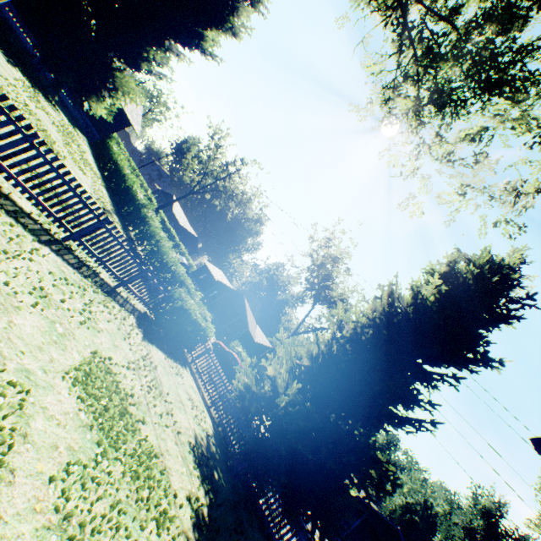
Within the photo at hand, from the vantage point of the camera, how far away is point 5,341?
389cm

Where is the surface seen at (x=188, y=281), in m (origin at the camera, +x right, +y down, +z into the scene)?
(-4.71, 0.66, 15.62)

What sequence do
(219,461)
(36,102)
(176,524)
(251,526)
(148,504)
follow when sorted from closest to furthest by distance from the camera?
(148,504) < (176,524) < (251,526) < (219,461) < (36,102)

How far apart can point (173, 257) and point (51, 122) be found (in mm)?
10034

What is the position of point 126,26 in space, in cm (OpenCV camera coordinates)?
(-1050, -1776, 1970)

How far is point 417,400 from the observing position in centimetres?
982

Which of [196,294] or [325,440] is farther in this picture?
[196,294]

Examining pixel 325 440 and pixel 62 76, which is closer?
pixel 325 440

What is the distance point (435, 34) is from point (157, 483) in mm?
15353

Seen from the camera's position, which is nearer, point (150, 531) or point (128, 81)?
point (150, 531)

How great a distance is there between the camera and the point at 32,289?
16.9 ft

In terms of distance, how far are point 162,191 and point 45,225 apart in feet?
225

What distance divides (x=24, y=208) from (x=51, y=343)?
405 centimetres

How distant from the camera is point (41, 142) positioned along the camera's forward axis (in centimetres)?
612

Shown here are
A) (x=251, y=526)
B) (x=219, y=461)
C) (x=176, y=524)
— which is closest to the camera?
(x=176, y=524)

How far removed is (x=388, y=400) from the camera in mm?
9242

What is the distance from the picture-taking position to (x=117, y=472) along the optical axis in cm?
454

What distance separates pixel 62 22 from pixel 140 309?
20.7 metres

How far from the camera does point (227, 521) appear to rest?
294 inches

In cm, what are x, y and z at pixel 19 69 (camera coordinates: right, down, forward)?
(-1407, -1123, 1513)

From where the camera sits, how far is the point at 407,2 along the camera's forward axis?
11.2m

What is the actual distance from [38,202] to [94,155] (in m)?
22.2

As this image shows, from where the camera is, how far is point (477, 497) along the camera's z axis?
42531 millimetres
